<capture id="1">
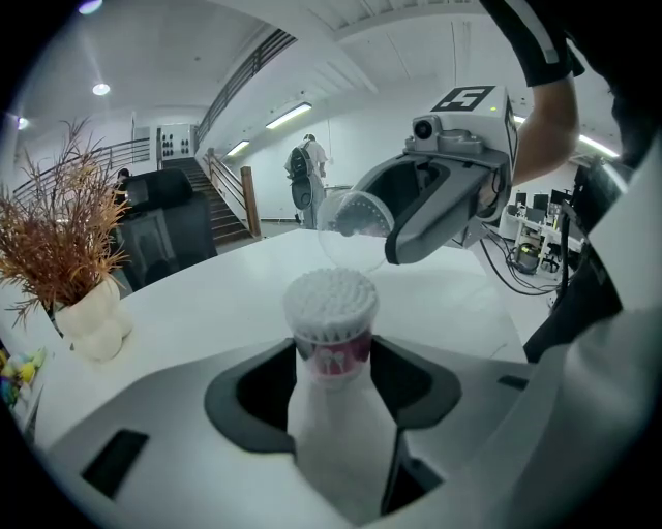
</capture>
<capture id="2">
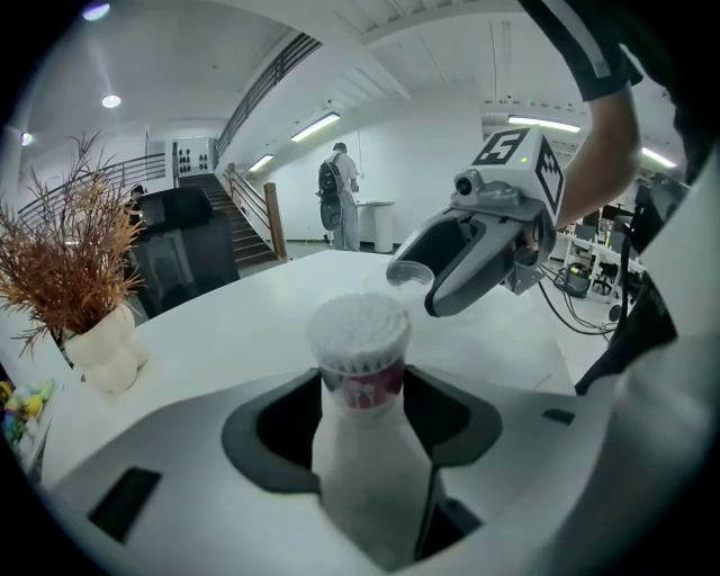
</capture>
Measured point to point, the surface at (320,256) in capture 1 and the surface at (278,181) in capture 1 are 399 cm apart.
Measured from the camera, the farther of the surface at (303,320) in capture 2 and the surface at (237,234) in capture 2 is the surface at (237,234) in capture 2.
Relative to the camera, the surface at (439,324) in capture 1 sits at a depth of 15 cm.
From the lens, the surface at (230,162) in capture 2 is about 303 cm away.
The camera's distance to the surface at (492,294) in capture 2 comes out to 26 cm.
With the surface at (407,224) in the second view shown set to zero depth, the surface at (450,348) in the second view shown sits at -243 cm.
